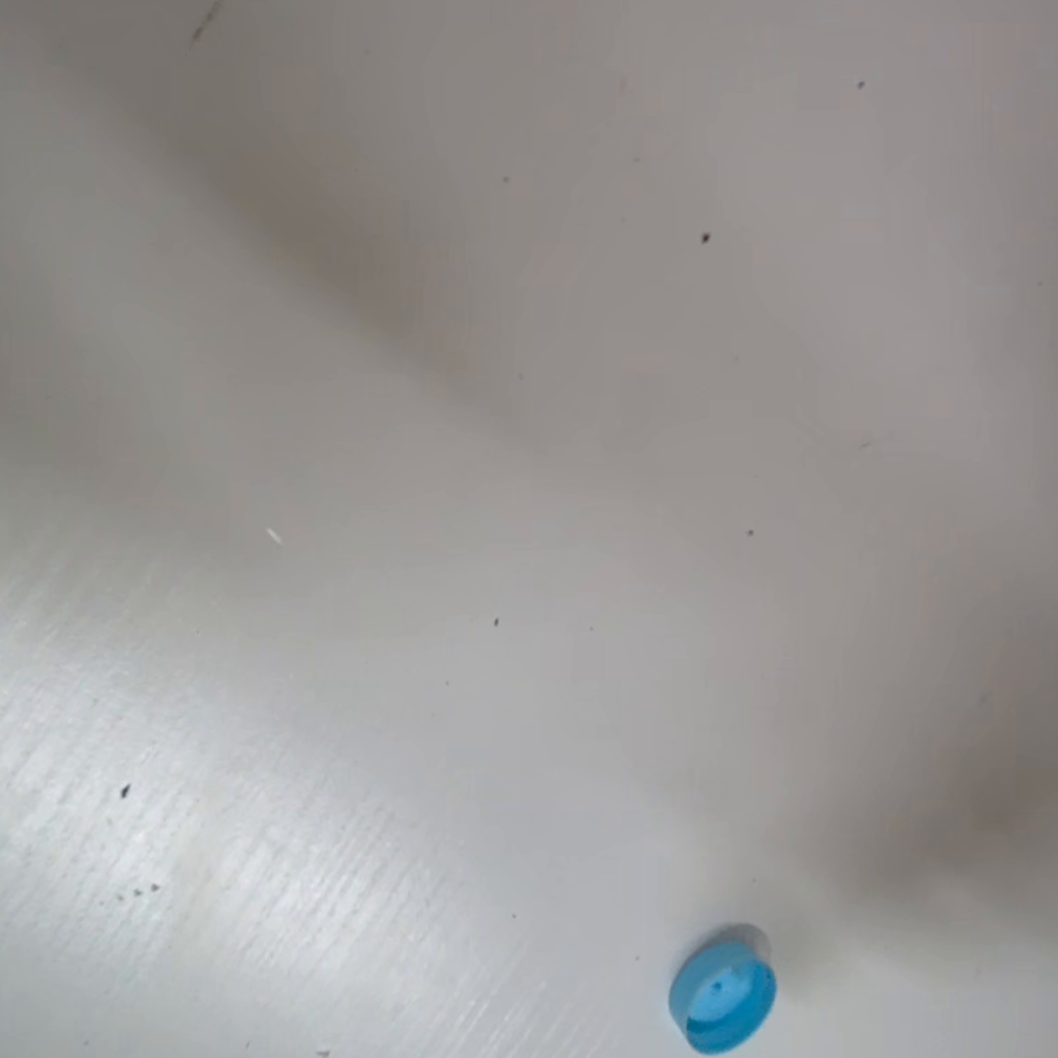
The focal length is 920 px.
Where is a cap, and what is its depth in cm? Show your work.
Position in the image: (720, 992)
Endpoints: (675, 1023), (767, 964)
Apparent size = sqrt((767 - 675)^2 + (1023 - 964)^2) = 109 px
Real size ≈ 2.7 cm
Depth = focal length * real size / apparent size = 920 * 2.7 / 109 = 22.8 cm
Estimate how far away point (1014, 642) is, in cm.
23.1
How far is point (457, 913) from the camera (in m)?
0.192
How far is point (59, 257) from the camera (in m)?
0.128
